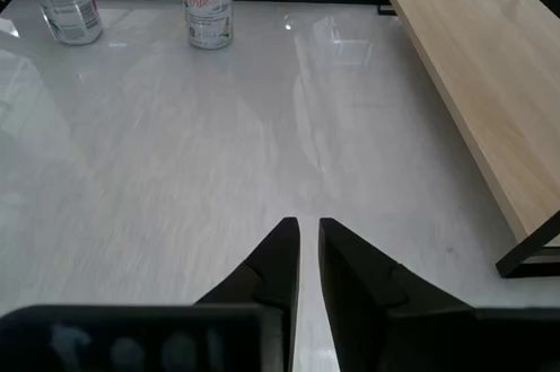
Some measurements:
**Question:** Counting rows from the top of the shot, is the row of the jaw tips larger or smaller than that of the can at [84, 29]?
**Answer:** The row number is larger for the jaw tips.

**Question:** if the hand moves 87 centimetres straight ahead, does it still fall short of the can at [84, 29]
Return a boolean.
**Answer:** false

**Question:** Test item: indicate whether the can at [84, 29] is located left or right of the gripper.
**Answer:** To reach the can at [84, 29], the hand has to go left.

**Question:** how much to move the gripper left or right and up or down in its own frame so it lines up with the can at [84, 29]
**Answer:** To center the can at [84, 29] on the tool axis, the gripper moves 23.8 centimetres left and 6.2 centimetres up.

